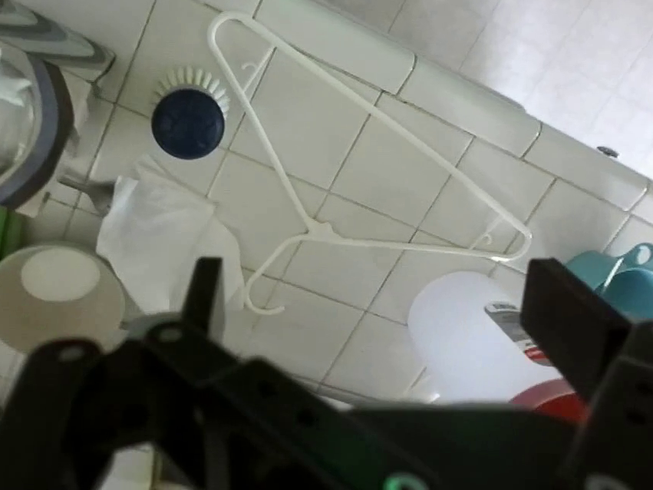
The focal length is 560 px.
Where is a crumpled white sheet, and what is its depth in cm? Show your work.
Position in the image: (155, 233)
Opposite edges: (138, 308), (206, 200)
Apparent size = √((206 - 138)² + (308 - 200)²) = 128 px
Real size ≈ 12.2 cm
Distance from the camera = focal length × real size / apparent size = 560 × 12.2 / 128 = 53.4 cm
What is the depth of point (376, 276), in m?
0.62
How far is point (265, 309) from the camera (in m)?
0.62
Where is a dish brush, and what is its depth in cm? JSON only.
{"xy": [188, 124], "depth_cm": 44.3}
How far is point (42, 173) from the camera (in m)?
0.40
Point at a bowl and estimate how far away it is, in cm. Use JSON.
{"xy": [41, 306], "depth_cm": 55.6}
